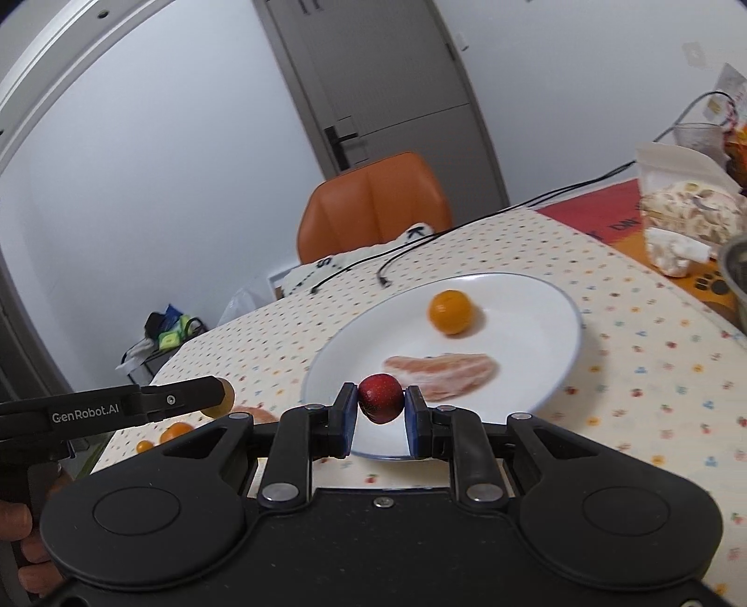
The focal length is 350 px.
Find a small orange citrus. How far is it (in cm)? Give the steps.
Location: (450, 311)
Edge pixels: (437, 293), (466, 331)
Apparent size = √((466 - 437)² + (331 - 293)²) = 48 px
Real size ≈ 4.1 cm
Distance = focal length × real size / apparent size = 350 × 4.1 / 48 = 29.9 cm
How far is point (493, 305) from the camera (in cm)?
29.3
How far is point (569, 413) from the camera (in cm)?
18.6
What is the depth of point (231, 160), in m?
1.55
